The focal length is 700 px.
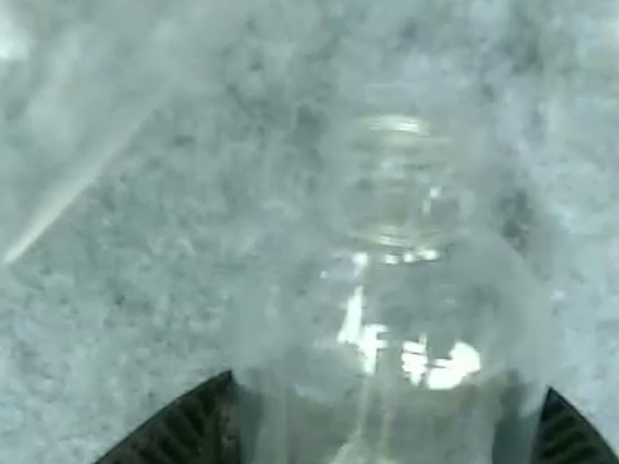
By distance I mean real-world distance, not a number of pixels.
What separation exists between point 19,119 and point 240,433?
5.9 cm

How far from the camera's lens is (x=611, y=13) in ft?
0.29

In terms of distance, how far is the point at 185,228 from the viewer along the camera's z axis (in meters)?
0.11

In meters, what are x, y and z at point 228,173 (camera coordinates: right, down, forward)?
(-0.012, -0.008, 0.101)

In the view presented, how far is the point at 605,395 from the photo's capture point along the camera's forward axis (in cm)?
12.2

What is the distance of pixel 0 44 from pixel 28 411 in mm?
68

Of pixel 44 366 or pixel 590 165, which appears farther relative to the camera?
pixel 44 366

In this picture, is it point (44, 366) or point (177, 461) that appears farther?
point (44, 366)

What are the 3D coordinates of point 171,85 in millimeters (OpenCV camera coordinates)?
(-18, -19, 95)

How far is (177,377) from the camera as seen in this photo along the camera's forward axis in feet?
0.40

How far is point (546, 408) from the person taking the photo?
0.11 m

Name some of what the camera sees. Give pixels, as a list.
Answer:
- clear bottle (392, 276)

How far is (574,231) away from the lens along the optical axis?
0.344 feet

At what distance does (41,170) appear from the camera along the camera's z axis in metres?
0.10

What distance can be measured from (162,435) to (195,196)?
3.6 cm

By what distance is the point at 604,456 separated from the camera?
98 mm
